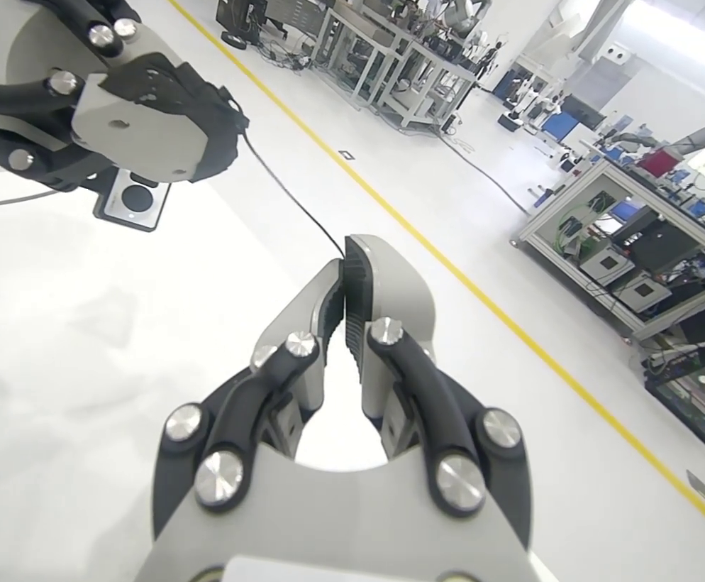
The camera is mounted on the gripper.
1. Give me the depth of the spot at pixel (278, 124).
Estimated at 231 cm.
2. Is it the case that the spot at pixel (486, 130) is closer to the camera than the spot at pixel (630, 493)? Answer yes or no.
no
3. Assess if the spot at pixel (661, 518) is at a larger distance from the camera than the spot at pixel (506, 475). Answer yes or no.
yes
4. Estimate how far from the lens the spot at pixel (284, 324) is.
Approximately 10 cm.
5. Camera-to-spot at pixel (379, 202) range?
I'd estimate 229 cm.
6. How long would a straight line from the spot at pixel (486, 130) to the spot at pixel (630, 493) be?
About 551 cm, straight-line.
